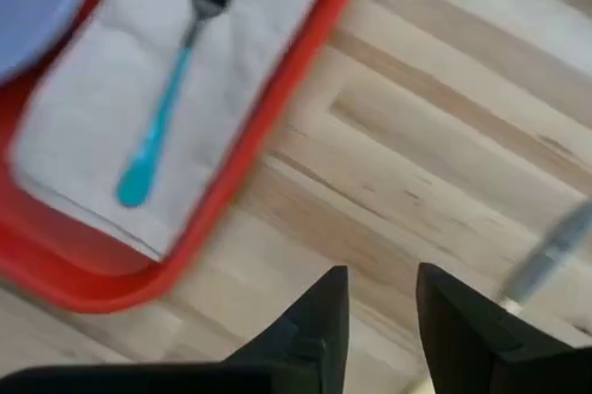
### Distance, please: fingertips to the teal-handled fork seen at (153, 130).
about 0.223 m

